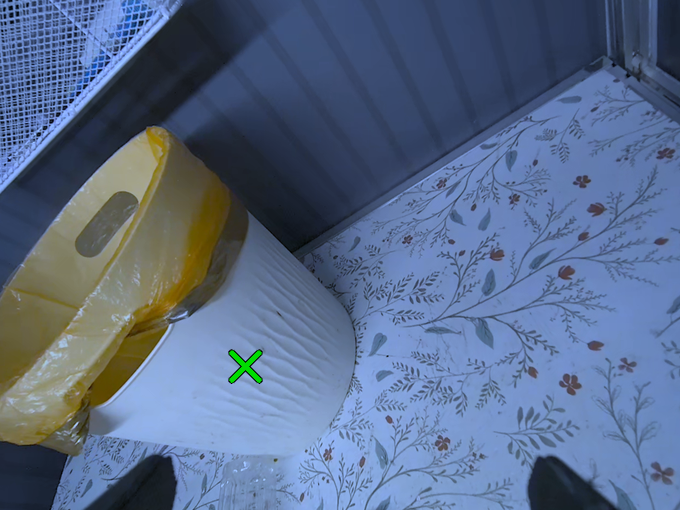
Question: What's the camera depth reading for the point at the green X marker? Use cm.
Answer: 32.2

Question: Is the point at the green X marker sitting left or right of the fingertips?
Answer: left

